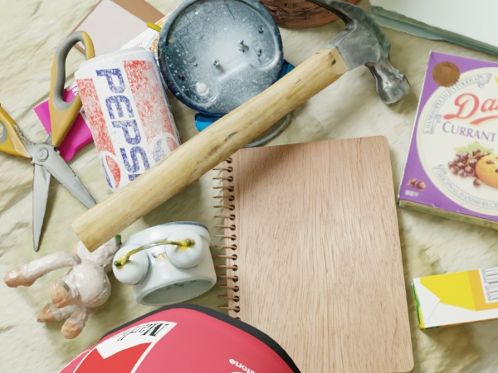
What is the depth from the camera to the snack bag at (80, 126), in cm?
77.1
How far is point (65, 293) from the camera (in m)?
0.672
